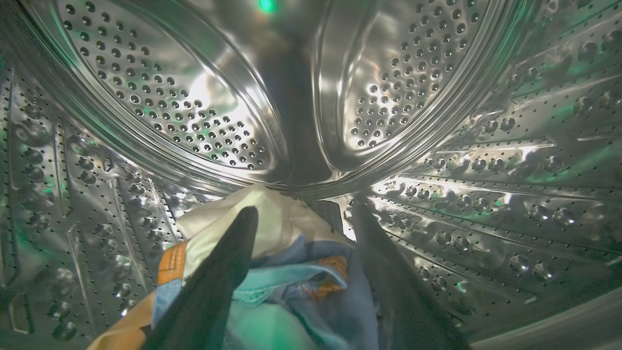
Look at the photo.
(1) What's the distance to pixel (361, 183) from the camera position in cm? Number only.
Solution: 30.6
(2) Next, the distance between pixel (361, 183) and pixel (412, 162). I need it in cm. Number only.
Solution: 6.6
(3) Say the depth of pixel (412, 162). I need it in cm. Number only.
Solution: 27.6
